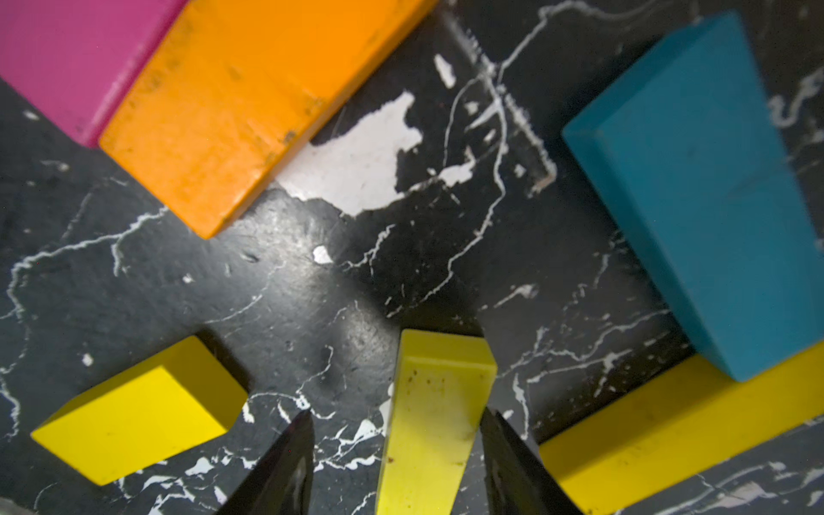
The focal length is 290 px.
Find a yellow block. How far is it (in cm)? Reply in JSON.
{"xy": [447, 367], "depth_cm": 8.4}
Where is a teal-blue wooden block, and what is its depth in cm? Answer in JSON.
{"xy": [676, 145], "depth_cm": 6.2}
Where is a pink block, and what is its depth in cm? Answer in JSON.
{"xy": [75, 47], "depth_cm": 5.5}
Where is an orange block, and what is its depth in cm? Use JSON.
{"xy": [253, 70], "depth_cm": 5.7}
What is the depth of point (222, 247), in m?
0.086
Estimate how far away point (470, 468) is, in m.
0.124
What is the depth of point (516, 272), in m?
0.089
